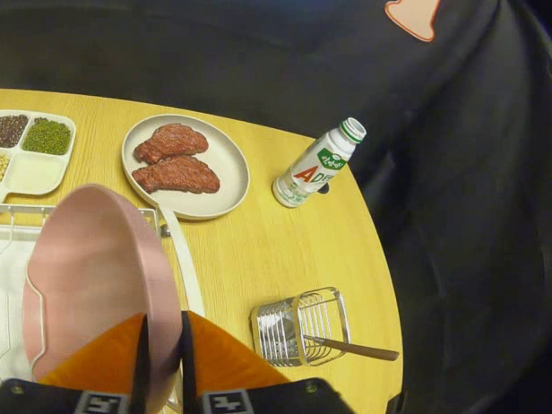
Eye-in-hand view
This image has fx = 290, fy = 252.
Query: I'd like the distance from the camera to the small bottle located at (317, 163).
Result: about 0.438 m
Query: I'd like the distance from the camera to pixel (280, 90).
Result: about 0.600 m
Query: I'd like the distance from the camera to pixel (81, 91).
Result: about 0.442 m
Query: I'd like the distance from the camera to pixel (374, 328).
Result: about 0.487 m
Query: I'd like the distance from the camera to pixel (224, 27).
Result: about 0.431 m
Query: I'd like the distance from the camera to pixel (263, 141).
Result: about 0.613 m
